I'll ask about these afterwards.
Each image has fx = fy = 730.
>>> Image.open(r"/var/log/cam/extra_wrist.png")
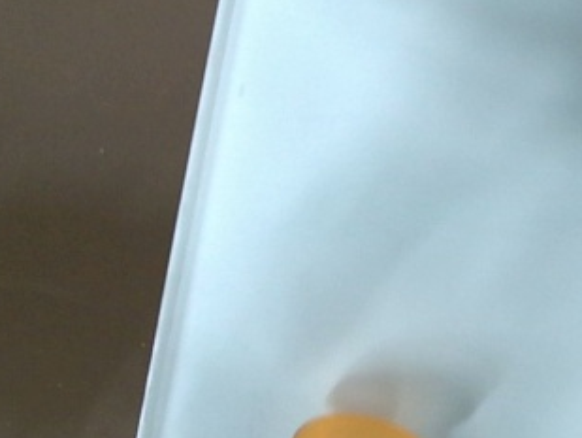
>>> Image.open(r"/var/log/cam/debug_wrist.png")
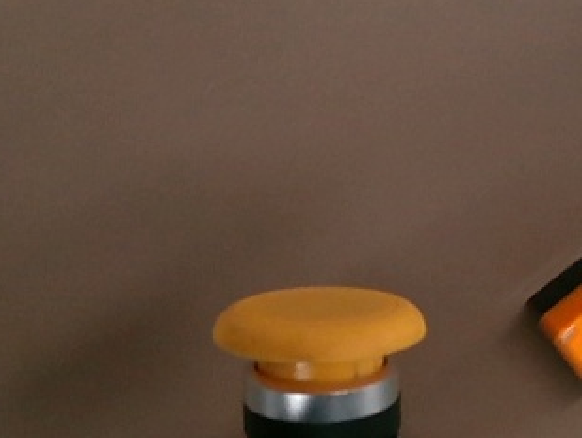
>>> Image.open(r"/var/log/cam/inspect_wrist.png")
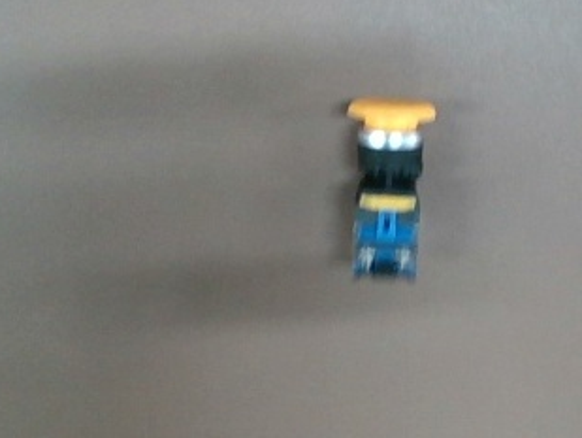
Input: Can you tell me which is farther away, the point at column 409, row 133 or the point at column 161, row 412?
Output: the point at column 161, row 412
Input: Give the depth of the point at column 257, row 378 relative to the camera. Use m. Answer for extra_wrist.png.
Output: 0.24 m
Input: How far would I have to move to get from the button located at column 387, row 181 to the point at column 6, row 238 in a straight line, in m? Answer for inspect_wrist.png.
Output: 0.19 m
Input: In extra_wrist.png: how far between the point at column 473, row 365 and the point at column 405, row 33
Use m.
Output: 0.11 m
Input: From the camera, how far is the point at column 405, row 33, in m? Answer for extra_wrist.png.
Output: 0.21 m
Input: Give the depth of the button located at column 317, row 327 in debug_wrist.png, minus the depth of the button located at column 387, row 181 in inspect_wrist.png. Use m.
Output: -0.18 m
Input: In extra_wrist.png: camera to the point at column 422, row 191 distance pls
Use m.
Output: 0.22 m
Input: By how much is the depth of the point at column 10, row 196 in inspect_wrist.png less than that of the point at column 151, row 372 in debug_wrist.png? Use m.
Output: 0.14 m
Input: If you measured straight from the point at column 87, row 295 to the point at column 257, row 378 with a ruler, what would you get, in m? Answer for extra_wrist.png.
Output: 0.22 m
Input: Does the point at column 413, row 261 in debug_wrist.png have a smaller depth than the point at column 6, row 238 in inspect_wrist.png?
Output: no
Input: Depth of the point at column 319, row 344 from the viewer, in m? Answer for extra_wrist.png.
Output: 0.24 m
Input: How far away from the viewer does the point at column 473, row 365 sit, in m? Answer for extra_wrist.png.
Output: 0.23 m
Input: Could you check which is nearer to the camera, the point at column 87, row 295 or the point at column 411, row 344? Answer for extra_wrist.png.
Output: the point at column 411, row 344
